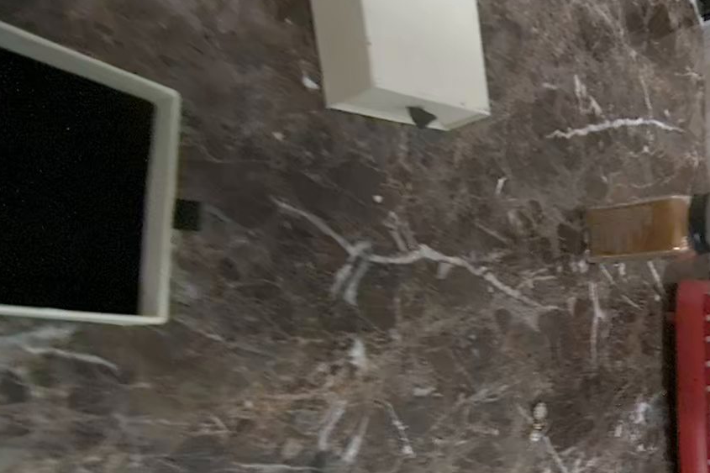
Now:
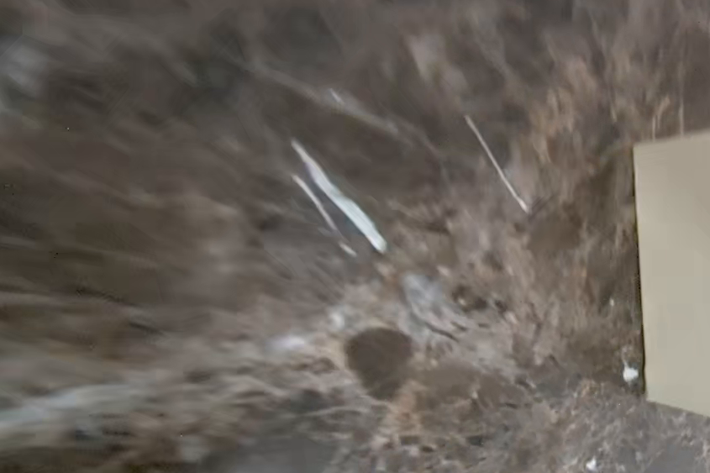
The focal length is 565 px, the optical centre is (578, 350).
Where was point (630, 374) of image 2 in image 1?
[310, 84]
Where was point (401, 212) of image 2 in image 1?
out of view
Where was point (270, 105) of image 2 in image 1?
out of view
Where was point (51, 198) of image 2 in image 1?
out of view
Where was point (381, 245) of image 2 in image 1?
out of view
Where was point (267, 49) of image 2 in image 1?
out of view
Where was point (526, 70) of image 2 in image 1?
out of view
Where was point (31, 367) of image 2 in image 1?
out of view
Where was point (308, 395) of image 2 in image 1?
out of view
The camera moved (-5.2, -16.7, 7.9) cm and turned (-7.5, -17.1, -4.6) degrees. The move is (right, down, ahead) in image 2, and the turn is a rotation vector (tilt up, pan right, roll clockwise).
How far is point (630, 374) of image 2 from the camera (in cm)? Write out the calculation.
Same point in image 1: (310, 84)
Lens distortion: small, but non-square pixels can throw off triangulation
Depth: about 19.2 cm
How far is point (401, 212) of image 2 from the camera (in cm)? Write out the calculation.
Same point in image 1: out of view, so can't triangulate
Depth: about 13.4 cm
